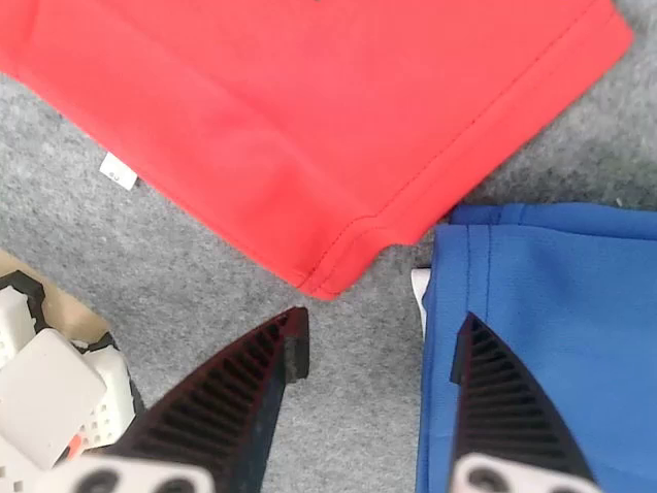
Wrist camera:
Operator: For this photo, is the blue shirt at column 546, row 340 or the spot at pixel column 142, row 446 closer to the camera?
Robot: the spot at pixel column 142, row 446
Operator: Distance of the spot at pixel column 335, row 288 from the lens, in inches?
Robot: 7.6 inches
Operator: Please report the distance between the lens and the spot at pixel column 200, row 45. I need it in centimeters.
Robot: 16.1 centimeters
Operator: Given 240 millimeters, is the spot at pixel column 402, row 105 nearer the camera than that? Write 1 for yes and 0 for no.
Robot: 1
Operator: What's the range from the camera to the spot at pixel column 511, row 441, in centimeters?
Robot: 8.2 centimeters
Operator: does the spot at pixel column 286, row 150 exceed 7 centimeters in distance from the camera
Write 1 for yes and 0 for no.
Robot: 1
